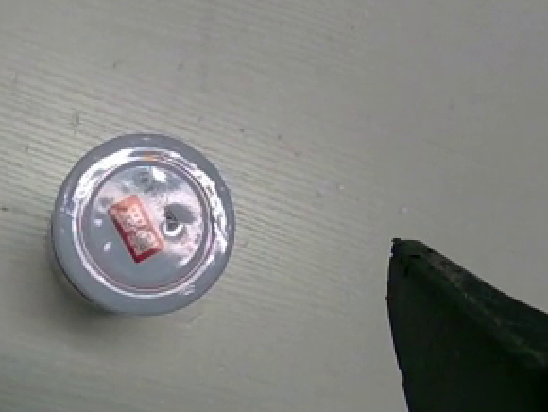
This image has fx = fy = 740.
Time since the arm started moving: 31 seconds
### distance from the spot located at (144, 225) to the point at (516, 116)?
Straight-line distance, the spot located at (144, 225) to the point at (516, 116): 10 inches.

### Please report the distance between the lens and the spot located at (144, 225).
Measured from the camera, the spot located at (144, 225) is 10 inches away.

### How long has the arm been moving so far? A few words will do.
31 seconds

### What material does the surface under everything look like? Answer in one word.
Wood

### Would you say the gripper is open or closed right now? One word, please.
Unclear

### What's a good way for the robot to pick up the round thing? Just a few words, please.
Grip it gently by its sides

